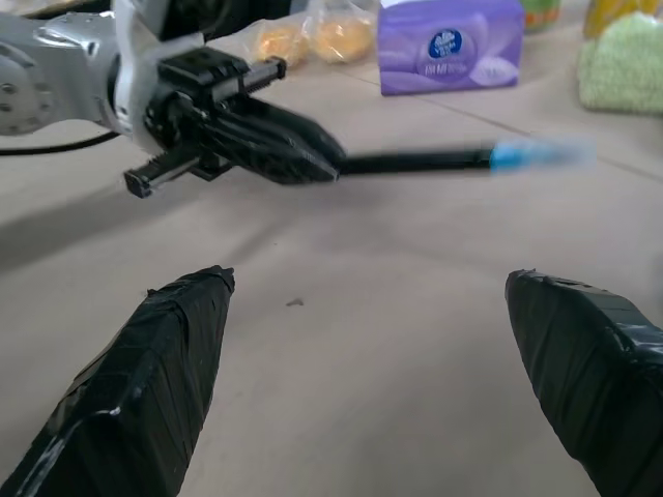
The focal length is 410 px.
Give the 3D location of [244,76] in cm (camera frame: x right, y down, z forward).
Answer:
(-4.1, -8.7, 20.7)

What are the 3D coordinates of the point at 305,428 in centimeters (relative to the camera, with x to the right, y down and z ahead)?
(-0.7, 6.4, 14.4)

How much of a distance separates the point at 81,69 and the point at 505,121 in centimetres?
27.7

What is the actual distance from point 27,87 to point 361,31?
0.33 m

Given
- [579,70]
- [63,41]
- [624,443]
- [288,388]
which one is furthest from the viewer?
[579,70]

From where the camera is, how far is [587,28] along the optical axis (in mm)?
382

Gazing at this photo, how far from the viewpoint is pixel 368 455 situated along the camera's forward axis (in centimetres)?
13.1

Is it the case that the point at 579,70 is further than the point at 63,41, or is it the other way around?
the point at 579,70

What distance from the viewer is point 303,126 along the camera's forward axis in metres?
0.20

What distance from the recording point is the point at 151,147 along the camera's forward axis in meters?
0.21

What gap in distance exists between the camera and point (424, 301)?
0.590ft

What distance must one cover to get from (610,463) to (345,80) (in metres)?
0.41

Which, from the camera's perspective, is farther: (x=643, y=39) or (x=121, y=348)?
(x=643, y=39)

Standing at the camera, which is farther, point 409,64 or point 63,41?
point 409,64

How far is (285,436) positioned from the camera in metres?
0.14

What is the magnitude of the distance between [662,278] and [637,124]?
15.1 cm

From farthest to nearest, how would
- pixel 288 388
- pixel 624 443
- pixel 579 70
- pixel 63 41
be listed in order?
pixel 579 70, pixel 63 41, pixel 288 388, pixel 624 443

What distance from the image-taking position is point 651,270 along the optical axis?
172 mm

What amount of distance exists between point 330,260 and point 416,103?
207 millimetres

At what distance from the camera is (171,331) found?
0.223 feet

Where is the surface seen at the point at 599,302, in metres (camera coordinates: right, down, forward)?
(0.048, 0.010, 0.072)

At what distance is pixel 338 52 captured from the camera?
44.4cm

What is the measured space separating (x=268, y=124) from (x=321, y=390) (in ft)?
0.40
